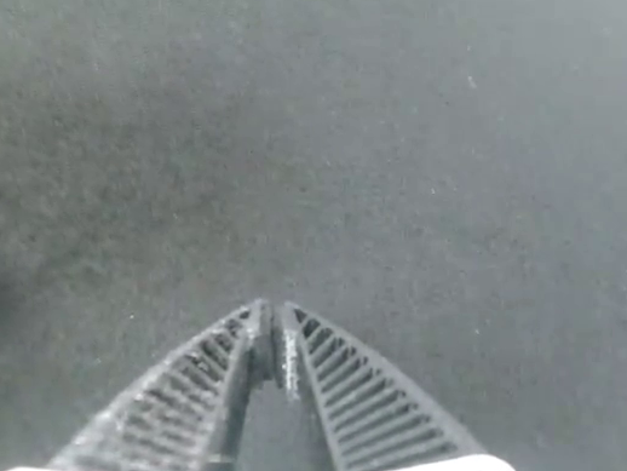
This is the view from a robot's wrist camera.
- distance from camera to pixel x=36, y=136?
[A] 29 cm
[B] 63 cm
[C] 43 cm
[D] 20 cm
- D
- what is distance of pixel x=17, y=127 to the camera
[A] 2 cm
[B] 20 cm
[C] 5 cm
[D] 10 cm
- B
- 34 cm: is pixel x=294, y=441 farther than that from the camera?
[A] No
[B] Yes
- A
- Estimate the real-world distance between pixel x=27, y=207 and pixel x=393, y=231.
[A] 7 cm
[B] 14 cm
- B
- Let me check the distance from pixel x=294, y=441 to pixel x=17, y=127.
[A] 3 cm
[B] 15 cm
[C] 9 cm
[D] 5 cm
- B
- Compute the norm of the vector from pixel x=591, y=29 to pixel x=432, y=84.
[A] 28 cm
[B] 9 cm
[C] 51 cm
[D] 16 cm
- D
